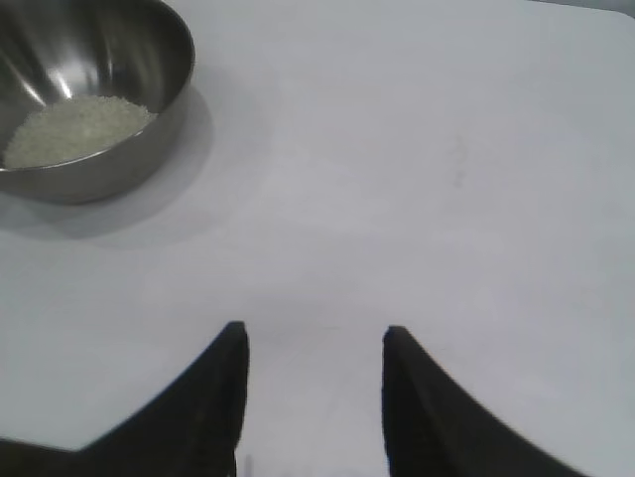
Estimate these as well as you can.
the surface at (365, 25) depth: 21.5 in
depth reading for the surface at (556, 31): 21.5 in
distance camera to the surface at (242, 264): 15.0 in
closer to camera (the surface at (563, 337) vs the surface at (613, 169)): the surface at (563, 337)
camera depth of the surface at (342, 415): 12.6 in
